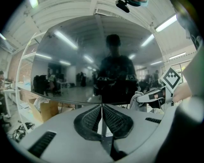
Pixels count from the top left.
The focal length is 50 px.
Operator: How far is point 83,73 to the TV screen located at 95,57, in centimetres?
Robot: Approximately 10.2 cm
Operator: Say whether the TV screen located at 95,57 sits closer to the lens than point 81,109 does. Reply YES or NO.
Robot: NO
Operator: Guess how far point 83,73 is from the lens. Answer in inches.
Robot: Approximately 9.1 in
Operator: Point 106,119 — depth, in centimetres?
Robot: Approximately 8.6 cm
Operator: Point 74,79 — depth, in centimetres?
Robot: Approximately 22.9 cm
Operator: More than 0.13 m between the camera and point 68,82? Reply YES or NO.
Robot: YES
